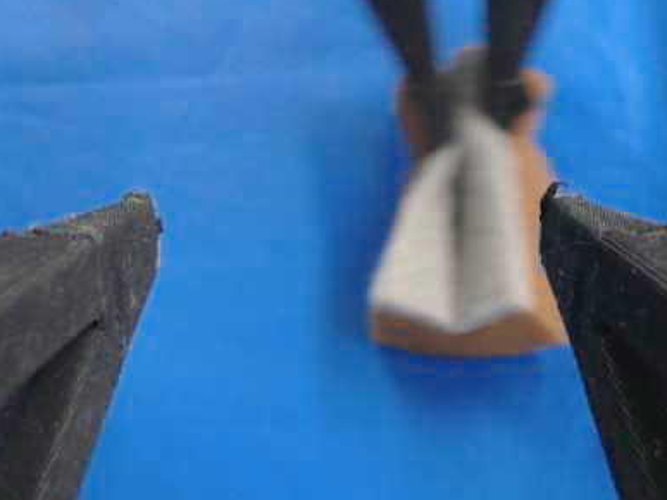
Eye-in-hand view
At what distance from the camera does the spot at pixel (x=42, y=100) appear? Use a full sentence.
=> Along the camera's viewing axis, the spot at pixel (x=42, y=100) is 40.1 cm out.
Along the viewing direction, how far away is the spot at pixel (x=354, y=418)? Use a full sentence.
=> Seen from the camera, the spot at pixel (x=354, y=418) lies at a depth of 33.2 cm.
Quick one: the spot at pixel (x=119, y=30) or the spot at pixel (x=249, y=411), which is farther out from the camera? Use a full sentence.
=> For the spot at pixel (x=249, y=411) versus the spot at pixel (x=119, y=30), the deeper object is the spot at pixel (x=119, y=30).
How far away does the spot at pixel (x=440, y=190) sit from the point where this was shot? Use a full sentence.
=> The spot at pixel (x=440, y=190) has a depth from the camera of 30.7 cm.
